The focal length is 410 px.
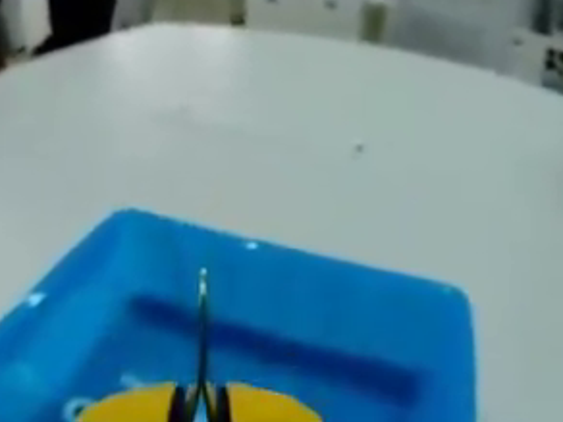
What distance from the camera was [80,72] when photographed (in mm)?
581

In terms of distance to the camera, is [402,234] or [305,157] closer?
[402,234]

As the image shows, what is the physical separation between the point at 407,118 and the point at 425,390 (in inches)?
14.58

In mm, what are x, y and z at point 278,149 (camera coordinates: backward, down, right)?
(-374, -56, -2)

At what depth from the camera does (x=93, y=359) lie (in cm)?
17.0

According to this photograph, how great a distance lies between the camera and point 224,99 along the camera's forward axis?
0.478 meters

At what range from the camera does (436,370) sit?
156 mm

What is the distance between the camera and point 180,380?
170 millimetres

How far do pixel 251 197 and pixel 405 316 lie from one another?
16.9cm

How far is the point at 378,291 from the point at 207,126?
0.972ft

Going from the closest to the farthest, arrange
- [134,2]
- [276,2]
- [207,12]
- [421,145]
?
[421,145], [134,2], [276,2], [207,12]

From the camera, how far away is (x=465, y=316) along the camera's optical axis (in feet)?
0.486

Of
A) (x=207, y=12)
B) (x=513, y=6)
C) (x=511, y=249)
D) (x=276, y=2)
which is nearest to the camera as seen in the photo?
(x=511, y=249)

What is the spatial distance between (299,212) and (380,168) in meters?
0.106

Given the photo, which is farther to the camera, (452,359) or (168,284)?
(168,284)

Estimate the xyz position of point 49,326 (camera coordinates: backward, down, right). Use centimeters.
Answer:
(-14.6, 5.1, -9.5)

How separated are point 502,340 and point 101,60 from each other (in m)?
0.718

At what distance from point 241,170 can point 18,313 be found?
0.230 m

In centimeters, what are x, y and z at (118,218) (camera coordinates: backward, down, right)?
(-18.0, 0.4, -7.6)

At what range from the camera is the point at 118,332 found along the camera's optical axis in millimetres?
186

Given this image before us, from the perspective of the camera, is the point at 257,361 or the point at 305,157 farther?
the point at 305,157

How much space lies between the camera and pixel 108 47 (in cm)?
73.6

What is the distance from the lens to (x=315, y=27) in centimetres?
235.1
